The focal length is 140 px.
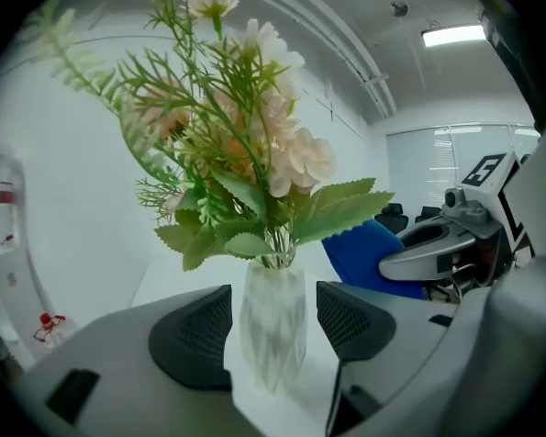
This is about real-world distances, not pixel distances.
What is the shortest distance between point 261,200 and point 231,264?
65.5 cm

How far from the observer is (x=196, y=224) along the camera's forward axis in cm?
7.5

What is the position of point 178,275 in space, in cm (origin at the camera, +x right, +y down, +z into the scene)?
(-39.4, 24.3, 49.9)

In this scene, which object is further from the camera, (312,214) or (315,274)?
(315,274)

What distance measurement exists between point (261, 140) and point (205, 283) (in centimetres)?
55.6

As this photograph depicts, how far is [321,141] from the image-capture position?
71mm

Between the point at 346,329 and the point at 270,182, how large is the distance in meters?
0.086

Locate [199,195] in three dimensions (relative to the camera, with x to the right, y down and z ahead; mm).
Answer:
(-42, -13, 73)

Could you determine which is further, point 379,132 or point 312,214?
point 379,132

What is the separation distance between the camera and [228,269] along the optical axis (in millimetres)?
604

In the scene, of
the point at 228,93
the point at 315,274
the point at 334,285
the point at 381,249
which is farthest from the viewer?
the point at 315,274

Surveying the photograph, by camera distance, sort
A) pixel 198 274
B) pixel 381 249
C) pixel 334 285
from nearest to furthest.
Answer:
pixel 334 285 < pixel 381 249 < pixel 198 274

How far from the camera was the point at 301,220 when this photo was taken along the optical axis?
81mm

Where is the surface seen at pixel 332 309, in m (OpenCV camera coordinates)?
(0.034, 0.052, 0.068)

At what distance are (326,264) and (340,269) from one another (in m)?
1.279

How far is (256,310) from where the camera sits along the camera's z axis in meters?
0.083

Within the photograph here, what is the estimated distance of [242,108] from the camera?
0.197 feet

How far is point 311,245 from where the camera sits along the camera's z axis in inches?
45.27

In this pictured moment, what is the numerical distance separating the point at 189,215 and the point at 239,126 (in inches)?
2.23

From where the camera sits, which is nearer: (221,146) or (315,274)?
(221,146)

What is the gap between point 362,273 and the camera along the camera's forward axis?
139mm

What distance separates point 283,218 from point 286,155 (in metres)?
0.036

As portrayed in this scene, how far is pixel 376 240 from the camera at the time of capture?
0.452 ft
